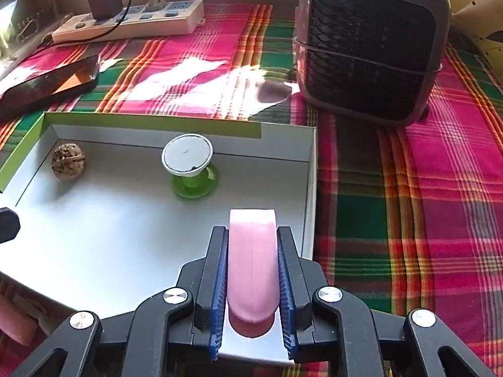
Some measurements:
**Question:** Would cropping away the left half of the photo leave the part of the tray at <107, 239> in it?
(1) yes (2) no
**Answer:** (2) no

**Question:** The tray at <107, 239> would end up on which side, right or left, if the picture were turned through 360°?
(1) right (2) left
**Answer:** (2) left

